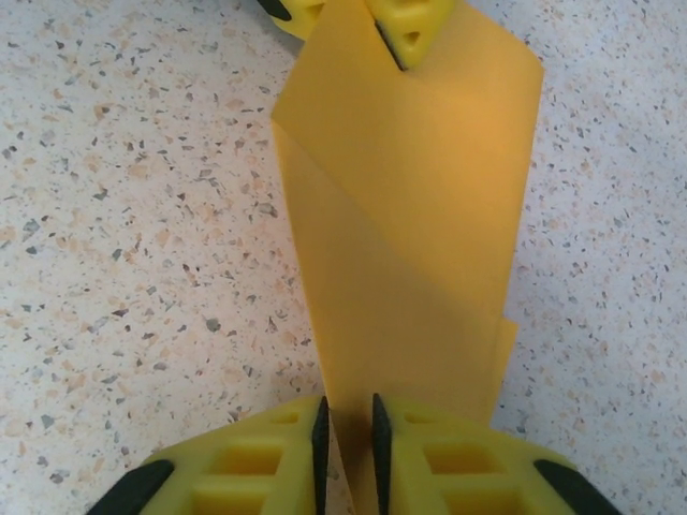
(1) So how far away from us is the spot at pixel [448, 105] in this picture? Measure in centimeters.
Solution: 14 cm
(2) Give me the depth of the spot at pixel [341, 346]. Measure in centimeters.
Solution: 11 cm
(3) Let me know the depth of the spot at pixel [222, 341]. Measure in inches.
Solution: 4 in
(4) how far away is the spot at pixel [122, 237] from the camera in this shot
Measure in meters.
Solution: 0.11 m
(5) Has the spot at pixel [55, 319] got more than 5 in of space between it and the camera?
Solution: nope
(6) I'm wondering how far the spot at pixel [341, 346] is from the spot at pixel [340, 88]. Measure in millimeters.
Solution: 69 mm
